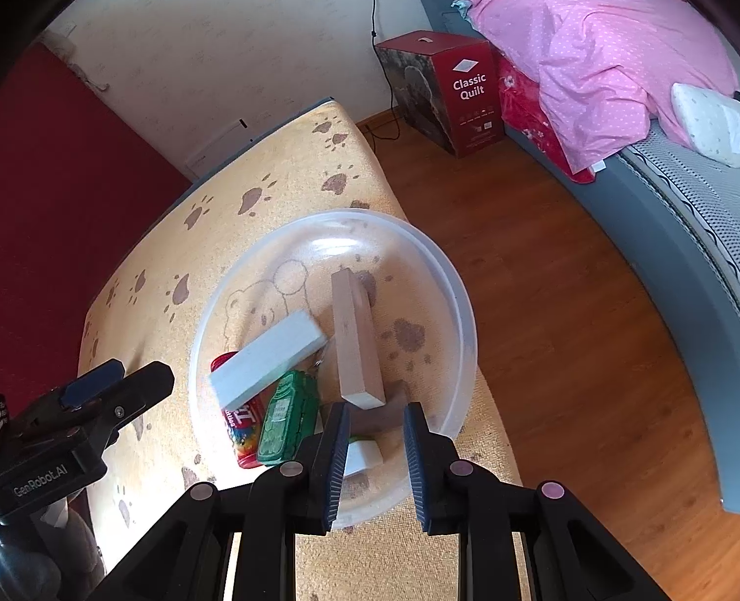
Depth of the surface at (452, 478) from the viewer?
67mm

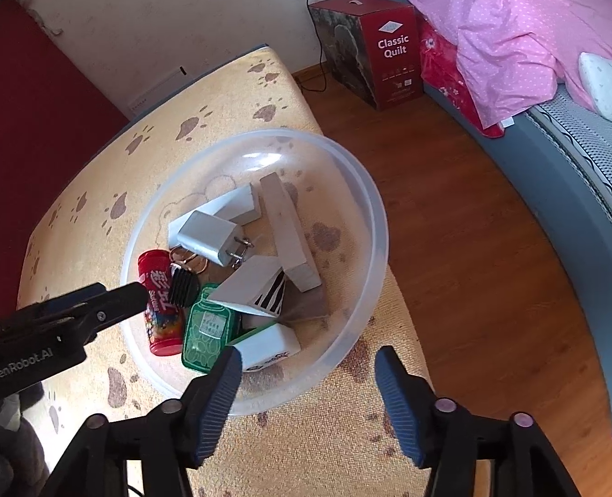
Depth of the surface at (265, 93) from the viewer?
319mm

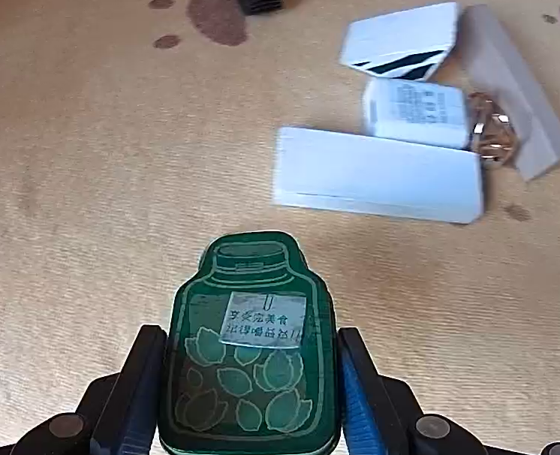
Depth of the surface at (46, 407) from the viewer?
160mm

